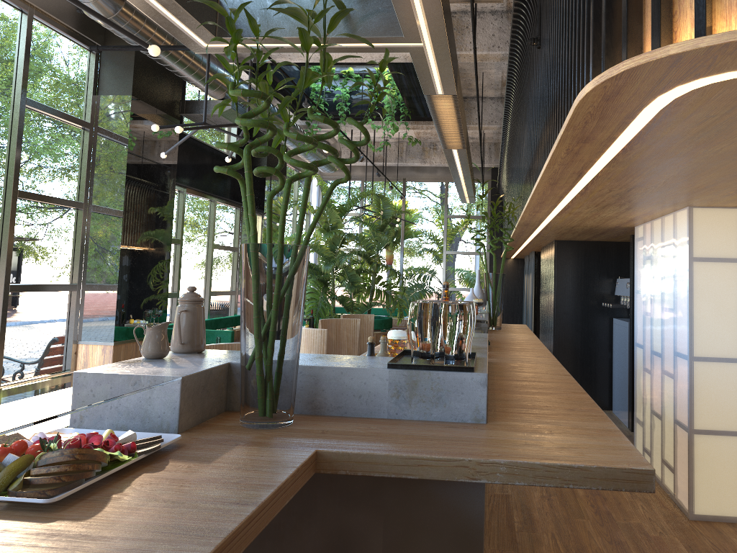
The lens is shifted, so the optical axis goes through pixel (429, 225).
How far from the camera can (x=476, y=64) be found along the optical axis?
534 cm

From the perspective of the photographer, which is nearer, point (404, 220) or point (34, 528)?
point (34, 528)

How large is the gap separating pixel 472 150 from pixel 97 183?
8.41 meters

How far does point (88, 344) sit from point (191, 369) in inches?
207

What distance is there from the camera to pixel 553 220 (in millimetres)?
5500

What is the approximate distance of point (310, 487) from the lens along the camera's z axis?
1.98 metres

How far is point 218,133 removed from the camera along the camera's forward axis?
9.49m

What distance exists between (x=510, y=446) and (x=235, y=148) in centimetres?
117

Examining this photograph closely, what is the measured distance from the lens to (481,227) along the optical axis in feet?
47.0

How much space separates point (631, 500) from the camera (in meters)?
4.44

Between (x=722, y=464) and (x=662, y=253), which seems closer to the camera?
(x=722, y=464)

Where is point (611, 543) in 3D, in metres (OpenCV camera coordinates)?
(1.05, 1.84, 3.69)

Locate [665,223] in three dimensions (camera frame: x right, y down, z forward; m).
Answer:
(1.78, -0.01, 4.83)

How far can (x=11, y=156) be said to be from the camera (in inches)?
216

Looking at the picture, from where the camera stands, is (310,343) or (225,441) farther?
(310,343)

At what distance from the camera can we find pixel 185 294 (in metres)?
2.26

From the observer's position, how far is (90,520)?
1101 mm

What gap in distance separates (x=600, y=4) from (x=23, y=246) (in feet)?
18.5

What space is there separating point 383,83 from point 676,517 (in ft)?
12.1

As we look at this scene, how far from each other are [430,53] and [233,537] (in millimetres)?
1756

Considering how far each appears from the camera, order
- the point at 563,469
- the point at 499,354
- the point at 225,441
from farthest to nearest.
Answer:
the point at 499,354
the point at 225,441
the point at 563,469

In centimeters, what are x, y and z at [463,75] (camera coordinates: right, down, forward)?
(48, -216, 921)

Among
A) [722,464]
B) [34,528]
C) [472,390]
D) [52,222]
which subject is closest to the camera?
[34,528]
